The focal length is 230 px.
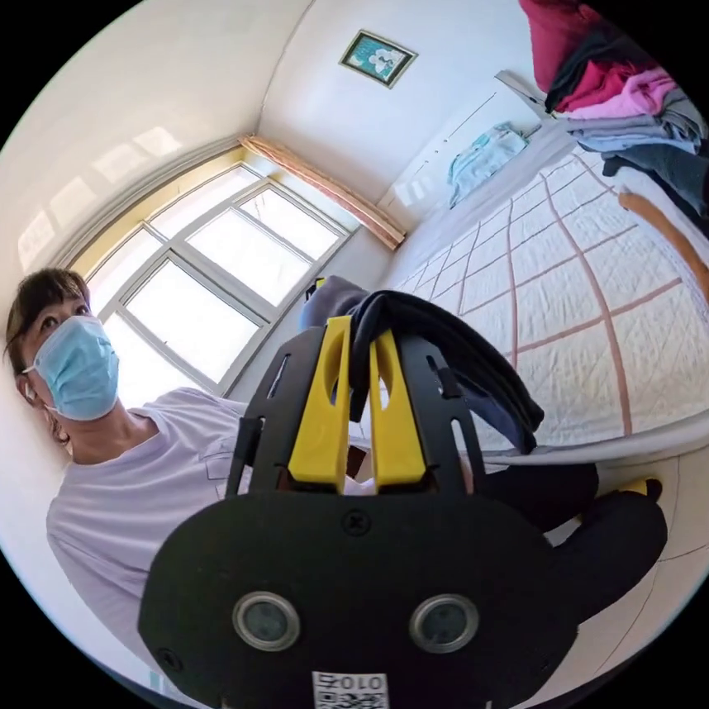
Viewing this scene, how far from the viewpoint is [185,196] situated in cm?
166.9

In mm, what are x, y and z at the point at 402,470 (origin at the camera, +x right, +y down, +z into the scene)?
(14, 33, 61)

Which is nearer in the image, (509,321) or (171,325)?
(509,321)

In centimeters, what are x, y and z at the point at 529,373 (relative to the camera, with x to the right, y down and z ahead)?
(28.0, 3.1, 30.6)

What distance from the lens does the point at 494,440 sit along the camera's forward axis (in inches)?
13.65

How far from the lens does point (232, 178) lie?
6.445 ft

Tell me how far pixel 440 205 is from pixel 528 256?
1.793 meters

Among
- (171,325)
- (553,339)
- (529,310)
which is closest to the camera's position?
(553,339)

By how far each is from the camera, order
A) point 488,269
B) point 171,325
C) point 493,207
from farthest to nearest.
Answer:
point 171,325
point 493,207
point 488,269

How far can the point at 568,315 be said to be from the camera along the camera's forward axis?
0.278 m

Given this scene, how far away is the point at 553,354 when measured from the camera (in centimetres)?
27.8

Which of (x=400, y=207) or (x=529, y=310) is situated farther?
(x=400, y=207)

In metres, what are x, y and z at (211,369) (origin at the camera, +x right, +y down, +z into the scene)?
(-1.028, 0.112, 1.487)

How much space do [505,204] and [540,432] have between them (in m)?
0.925

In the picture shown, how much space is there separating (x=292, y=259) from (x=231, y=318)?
79.1 centimetres

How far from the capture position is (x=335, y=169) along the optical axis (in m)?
2.009

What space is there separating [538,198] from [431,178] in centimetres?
165.7

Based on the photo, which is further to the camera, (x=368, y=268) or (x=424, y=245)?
(x=368, y=268)

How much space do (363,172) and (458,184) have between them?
42.99 inches

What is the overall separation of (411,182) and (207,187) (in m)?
2.138

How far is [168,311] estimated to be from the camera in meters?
1.428

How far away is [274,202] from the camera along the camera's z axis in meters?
2.122

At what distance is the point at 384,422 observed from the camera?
0.238 ft
